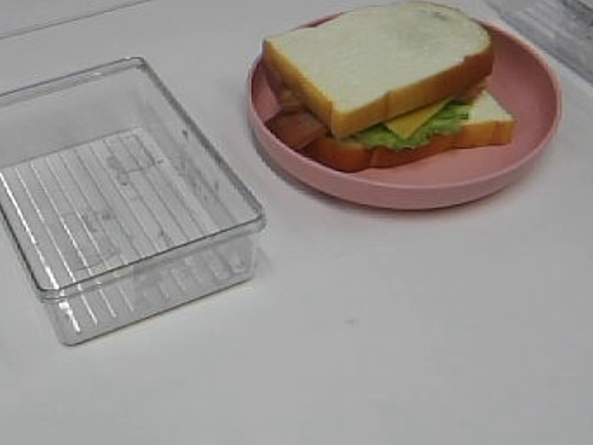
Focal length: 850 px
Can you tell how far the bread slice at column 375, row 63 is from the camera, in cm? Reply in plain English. Measured from the camera, the bread slice at column 375, row 63 is 55.4 centimeters away.
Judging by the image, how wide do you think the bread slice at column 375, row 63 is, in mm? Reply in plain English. Width-wise, the bread slice at column 375, row 63 comes in at 135 millimeters.
